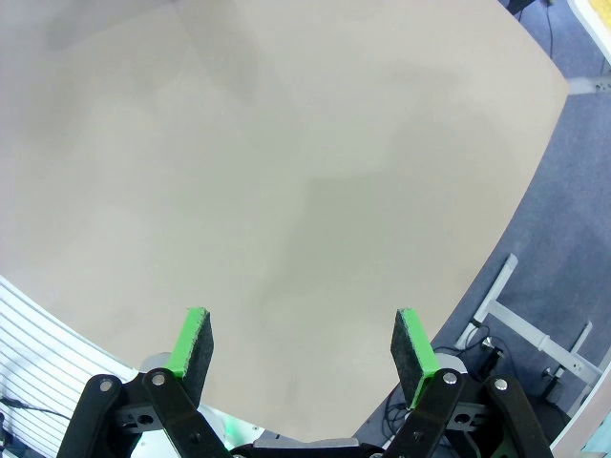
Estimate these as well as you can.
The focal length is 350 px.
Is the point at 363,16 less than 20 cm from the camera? no
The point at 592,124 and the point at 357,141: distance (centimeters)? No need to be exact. 187 cm or so.
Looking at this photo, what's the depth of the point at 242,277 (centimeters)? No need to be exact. Roughly 33 cm.
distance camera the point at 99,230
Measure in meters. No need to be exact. Close to 0.30 m.
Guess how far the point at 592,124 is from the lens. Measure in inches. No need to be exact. Approximately 52 in.
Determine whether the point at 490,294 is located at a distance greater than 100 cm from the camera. yes
